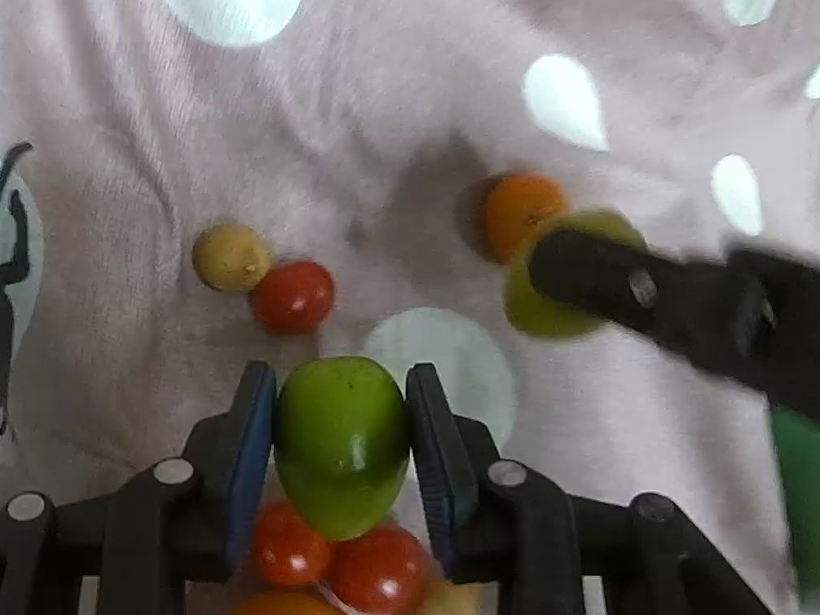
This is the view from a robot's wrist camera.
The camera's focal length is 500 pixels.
Ignore everything else; how wide is the red tomato near (293, 298)? (in centimeters) Number only.
2.2
